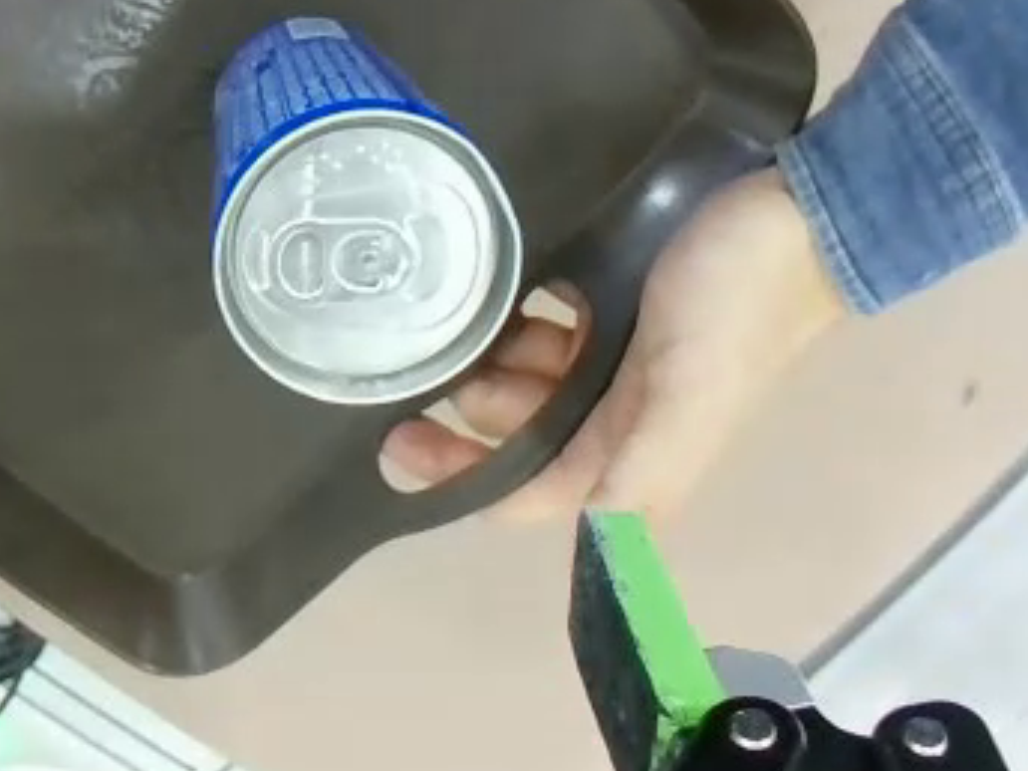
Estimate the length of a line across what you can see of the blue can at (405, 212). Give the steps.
Real size ≈ 5.0 cm
Edges: (213, 212), (515, 212)
Size in pixels = 515 - 213 = 302 px
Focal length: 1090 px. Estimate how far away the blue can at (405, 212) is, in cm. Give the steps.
Depth = focal length × real size / size in pixels = 1090 × 5.0 / 302 = 18.0 cm
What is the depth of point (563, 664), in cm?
58.9
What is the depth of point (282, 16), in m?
0.30
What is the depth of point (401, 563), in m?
0.55
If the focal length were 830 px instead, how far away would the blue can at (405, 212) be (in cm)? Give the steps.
Depth = focal length × real size / size in pixels = 830 × 5.0 / 302 = 13.7 cm
